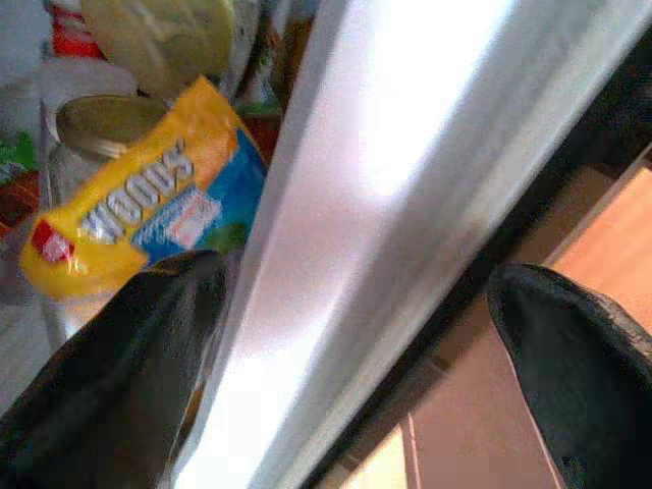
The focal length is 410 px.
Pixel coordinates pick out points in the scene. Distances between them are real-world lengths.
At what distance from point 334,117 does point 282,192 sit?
0.023 metres

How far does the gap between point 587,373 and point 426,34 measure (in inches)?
2.76

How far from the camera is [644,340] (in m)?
0.065

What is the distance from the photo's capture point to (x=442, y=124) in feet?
0.322

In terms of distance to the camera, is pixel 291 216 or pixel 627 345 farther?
pixel 291 216

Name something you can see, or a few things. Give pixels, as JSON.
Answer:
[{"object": "lidded jar", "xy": [97, 116]}]

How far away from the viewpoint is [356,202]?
10.2cm

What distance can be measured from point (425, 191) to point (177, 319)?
67 mm

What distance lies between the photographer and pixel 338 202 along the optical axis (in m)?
0.101

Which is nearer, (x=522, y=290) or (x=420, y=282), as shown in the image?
(x=522, y=290)

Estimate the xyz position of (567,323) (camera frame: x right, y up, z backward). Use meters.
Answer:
(0.045, -0.015, -0.076)

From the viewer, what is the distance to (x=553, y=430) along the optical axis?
82mm

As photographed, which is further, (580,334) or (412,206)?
(412,206)

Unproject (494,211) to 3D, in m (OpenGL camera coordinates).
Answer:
(0.045, 0.008, -0.108)

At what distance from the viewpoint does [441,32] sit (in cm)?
8.1

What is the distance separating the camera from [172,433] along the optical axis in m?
0.082

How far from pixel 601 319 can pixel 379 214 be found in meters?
0.055

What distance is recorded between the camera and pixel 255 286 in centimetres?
11.7
